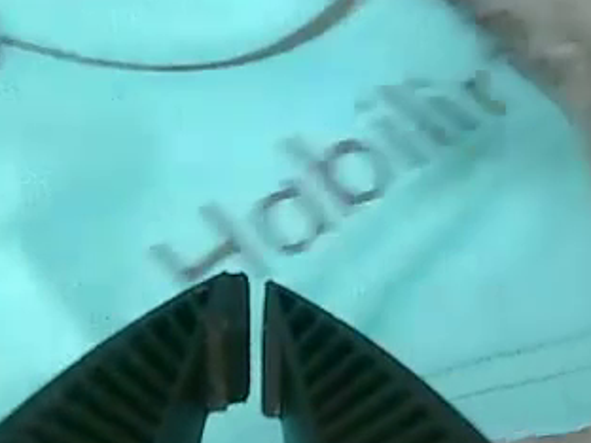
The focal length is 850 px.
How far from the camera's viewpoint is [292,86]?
0.479 feet

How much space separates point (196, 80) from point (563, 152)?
2.63 inches

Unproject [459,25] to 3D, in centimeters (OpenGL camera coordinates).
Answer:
(2.8, 3.3, -14.3)

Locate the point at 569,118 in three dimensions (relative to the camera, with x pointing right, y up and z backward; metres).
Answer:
(0.049, 0.018, -0.151)

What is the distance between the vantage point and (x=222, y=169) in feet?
0.515

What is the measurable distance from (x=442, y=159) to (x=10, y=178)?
82mm

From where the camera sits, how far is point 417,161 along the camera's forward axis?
0.495 ft

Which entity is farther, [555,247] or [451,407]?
[555,247]

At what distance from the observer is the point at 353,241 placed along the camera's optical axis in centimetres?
16.1

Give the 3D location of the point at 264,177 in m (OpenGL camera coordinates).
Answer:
(-0.006, 0.008, -0.156)

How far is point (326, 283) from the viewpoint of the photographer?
0.544 feet

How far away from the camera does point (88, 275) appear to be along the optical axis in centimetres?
17.3

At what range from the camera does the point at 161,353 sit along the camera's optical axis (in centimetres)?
11.3

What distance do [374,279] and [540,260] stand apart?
0.031 m

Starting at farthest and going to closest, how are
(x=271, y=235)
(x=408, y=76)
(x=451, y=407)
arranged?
(x=271, y=235), (x=408, y=76), (x=451, y=407)

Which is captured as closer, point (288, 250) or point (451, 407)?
point (451, 407)

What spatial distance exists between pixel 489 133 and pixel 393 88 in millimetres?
19

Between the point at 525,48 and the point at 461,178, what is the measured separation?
0.083ft

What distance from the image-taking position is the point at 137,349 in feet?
0.371

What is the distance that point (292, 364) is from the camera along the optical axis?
11.4 centimetres

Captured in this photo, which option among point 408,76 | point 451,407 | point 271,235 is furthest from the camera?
point 271,235

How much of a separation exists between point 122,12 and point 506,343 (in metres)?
0.097

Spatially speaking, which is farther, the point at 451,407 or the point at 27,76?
the point at 27,76
